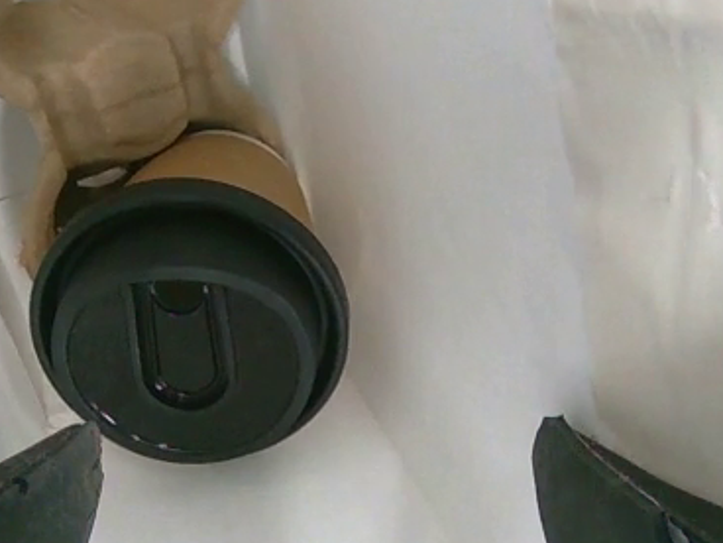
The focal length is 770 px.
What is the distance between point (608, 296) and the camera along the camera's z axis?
11.7 centimetres

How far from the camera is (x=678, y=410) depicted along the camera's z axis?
107mm

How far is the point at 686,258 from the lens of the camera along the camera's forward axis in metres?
0.10

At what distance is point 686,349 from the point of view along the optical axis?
103 millimetres

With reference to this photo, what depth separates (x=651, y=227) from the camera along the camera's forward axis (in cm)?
10.4

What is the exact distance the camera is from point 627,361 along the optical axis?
116mm

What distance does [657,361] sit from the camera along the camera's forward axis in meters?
0.11

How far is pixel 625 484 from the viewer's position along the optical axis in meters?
0.11

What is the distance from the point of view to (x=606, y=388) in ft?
0.40
